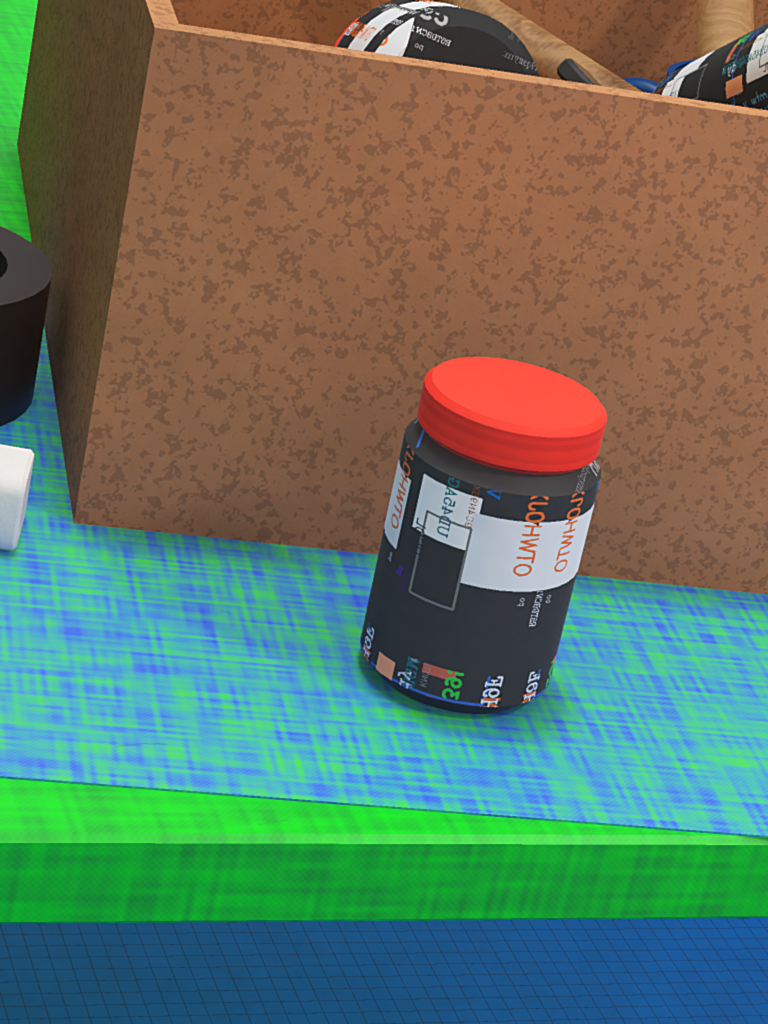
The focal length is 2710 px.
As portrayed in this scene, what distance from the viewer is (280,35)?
48.93 inches

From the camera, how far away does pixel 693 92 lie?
3.333 feet

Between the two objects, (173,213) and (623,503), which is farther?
(623,503)

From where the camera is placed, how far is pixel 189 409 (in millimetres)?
888

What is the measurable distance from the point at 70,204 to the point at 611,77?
248 mm

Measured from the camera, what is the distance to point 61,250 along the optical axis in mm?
1021

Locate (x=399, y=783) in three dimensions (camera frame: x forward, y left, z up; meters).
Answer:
(0.784, -0.004, -0.079)

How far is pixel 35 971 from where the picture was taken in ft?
6.837

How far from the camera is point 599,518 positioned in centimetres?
93.1

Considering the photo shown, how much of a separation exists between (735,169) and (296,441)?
0.169m

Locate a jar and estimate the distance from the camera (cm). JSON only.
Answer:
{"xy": [484, 535], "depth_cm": 80.0}

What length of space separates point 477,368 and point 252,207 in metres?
0.095

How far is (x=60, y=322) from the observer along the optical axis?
999 millimetres

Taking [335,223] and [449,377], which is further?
[335,223]

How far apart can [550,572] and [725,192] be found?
15.6 centimetres

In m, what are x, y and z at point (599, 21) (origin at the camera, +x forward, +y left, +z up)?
(1.266, -0.101, 0.229)

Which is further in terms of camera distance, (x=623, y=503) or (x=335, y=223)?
(x=623, y=503)

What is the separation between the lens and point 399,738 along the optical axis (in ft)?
2.652
